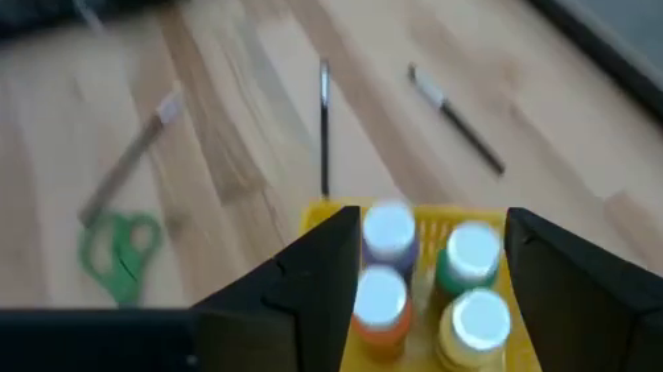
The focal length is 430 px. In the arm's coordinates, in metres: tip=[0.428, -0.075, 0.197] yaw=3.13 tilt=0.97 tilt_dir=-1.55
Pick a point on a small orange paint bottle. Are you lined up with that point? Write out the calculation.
Small orange paint bottle: pixel (383, 302)
Where the gripper would land if lowered vertically: (421, 358)
Gap right in the image ≈ -0.019 m
Gap up in the image ≈ 0.009 m
Image right, in the arm's axes = (cos(yaw), sin(yaw)) = (cos(3.13), sin(3.13)) = (-1.000, 0.012)
Image up, in the arm's axes = (-sin(yaw), cos(yaw)) = (-0.012, -1.000)
Move = gap right × image right + gap up × image up = -0.019 × (-1.000, 0.012) + 0.009 × (-0.012, -1.000) = (0.019, -0.009) m
Target = tip + move = (0.428, -0.075) + (0.019, -0.009) = (0.447, -0.084) m
Length of the move = √(0.019² + (-0.009)²) = 0.021 m
Lined up (within 0.02 m)? 0.021 ≥ 0.02, so no
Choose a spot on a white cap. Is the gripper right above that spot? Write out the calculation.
White cap: pixel (388, 228)
Where the gripper would land if lowered vertically: (421, 358)
Gap right in the image ≈ -0.017 m
Gap up in the image ≈ 0.046 m
Image right, in the arm's axes = (cos(yaw), sin(yaw)) = (cos(3.13), sin(3.13)) = (-1.000, 0.012)
Image up, in the arm's axes = (-sin(yaw), cos(yaw)) = (-0.012, -1.000)
Move = gap right × image right + gap up × image up = -0.017 × (-1.000, 0.012) + 0.046 × (-0.012, -1.000) = (0.016, -0.046) m
Target = tip + move = (0.428, -0.075) + (0.016, -0.046) = (0.444, -0.121) m
Length of the move = √(0.016² + (-0.046)²) = 0.049 m
Lined up (within 0.02 m)? 0.049 ≥ 0.02, so no
